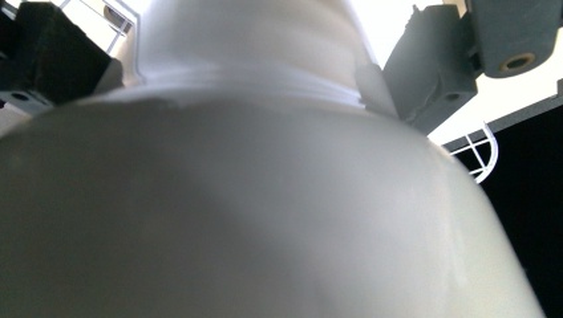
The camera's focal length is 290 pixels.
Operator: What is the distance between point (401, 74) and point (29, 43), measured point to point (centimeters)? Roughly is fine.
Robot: 9 centimetres.
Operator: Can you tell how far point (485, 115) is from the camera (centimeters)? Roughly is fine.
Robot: 55 centimetres.
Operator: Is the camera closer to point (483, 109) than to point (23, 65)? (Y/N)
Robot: N.
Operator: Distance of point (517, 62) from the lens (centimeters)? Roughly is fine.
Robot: 6 centimetres.
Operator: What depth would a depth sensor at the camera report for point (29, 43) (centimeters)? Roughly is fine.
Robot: 7 centimetres.
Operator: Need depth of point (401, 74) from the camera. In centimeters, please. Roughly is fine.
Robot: 8 centimetres.
